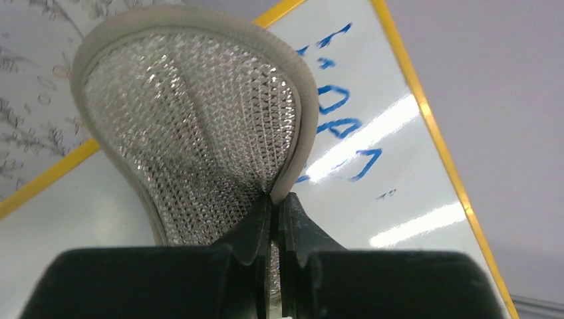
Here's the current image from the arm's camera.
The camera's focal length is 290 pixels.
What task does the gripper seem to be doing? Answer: Wiping a whiteboard with a cloth
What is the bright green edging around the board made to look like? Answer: The board's edging is yellow, not green, and looks like a plain narrow border.
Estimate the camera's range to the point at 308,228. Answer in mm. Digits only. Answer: 93
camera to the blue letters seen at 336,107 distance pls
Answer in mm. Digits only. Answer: 140
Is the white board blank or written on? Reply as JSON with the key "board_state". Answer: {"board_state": "written on"}
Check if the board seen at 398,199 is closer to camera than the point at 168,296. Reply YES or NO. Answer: NO
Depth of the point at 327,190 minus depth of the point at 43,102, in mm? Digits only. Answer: -30
